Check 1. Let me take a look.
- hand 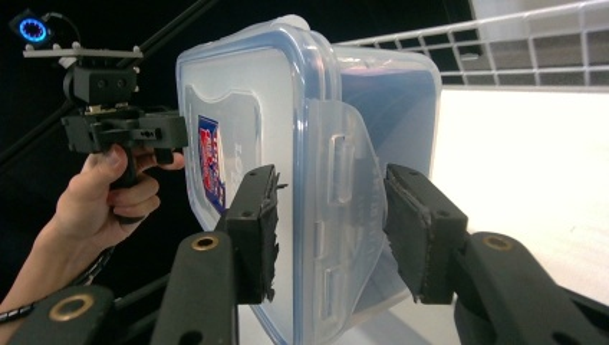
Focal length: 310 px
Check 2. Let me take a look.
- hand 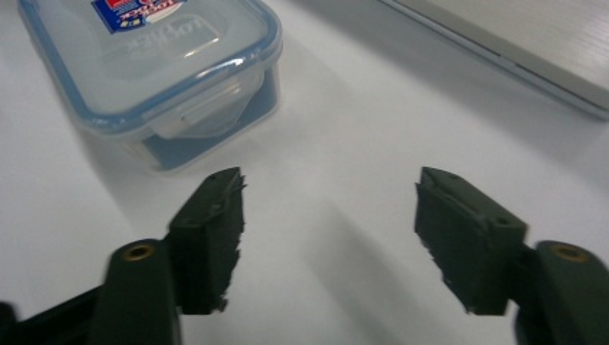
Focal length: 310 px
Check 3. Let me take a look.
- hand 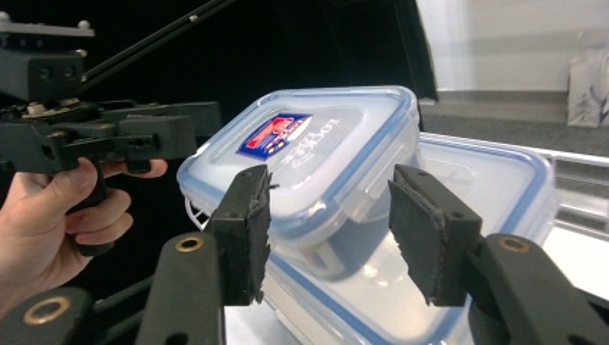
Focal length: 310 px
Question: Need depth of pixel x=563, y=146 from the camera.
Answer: 126.9 centimetres.

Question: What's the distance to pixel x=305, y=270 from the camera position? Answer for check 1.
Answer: 11.5 centimetres.

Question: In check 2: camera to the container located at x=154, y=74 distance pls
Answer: 12.2 centimetres.

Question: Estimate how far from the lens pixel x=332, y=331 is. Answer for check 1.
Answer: 13.9 centimetres.

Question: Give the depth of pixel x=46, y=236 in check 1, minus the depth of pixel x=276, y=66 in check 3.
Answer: -101.7 centimetres.

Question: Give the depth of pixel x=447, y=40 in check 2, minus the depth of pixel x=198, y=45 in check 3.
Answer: -89.5 centimetres.

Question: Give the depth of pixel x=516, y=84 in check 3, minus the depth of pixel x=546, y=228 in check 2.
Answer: 136.7 centimetres.

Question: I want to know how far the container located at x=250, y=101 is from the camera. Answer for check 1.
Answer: 17.0 centimetres.

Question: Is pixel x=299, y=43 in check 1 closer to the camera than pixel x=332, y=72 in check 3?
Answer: Yes.

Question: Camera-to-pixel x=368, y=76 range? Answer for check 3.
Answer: 155.4 centimetres.

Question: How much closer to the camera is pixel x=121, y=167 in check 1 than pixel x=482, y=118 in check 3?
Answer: 134.2 centimetres.

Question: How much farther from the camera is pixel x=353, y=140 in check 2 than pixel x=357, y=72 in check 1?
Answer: 4.8 centimetres.

